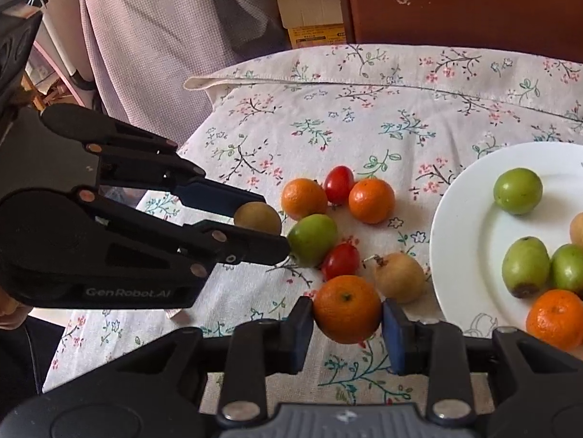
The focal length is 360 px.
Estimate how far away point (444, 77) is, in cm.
32.6
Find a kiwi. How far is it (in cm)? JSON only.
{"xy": [255, 216], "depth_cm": 18.2}
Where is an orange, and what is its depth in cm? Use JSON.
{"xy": [346, 306], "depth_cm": 13.0}
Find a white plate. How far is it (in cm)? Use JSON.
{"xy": [581, 181], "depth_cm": 22.1}
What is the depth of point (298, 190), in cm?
22.6
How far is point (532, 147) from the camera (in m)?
0.241
